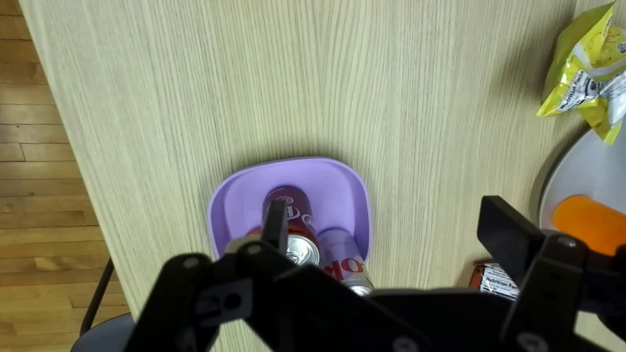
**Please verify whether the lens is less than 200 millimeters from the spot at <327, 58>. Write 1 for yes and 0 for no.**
0

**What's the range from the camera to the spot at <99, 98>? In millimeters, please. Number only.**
362

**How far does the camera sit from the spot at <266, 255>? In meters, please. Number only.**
0.113

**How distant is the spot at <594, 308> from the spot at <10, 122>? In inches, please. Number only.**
54.2

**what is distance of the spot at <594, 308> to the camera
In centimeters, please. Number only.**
11.6

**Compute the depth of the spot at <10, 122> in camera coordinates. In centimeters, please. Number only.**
105.5

